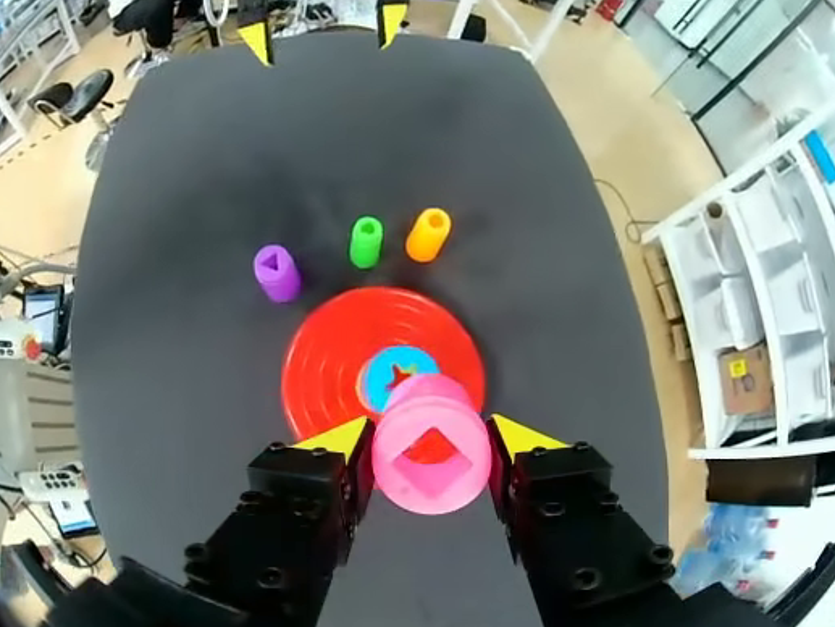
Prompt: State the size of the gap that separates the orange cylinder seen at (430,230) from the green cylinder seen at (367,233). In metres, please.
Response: around 0.029m

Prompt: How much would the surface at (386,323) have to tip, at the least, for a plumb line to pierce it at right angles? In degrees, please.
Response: around 4 degrees

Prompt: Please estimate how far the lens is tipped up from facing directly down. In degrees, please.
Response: around 17 degrees

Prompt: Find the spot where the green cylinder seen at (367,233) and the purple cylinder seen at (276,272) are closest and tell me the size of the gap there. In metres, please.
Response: around 0.048m

